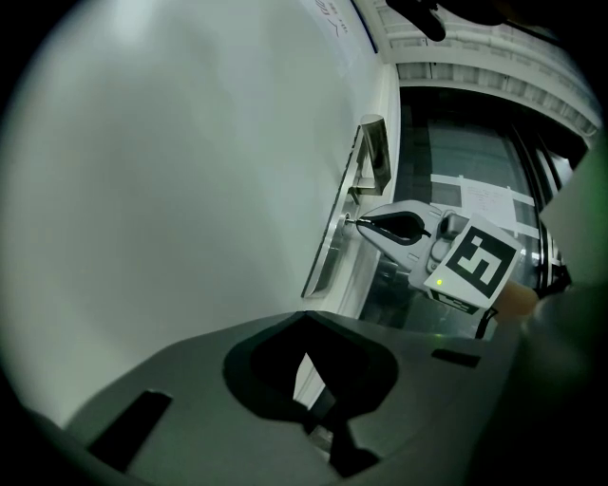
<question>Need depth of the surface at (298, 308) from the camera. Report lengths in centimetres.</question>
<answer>Looks like 19.9 cm.</answer>
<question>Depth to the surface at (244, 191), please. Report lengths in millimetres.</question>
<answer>Approximately 100 mm.</answer>
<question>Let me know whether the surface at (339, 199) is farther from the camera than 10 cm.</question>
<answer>Yes</answer>
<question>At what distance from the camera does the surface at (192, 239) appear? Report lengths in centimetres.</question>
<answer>The depth is 7.8 cm.</answer>
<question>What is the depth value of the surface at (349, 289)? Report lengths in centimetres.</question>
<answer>26.3 cm or so.</answer>
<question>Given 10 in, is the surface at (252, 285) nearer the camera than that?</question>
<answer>Yes</answer>
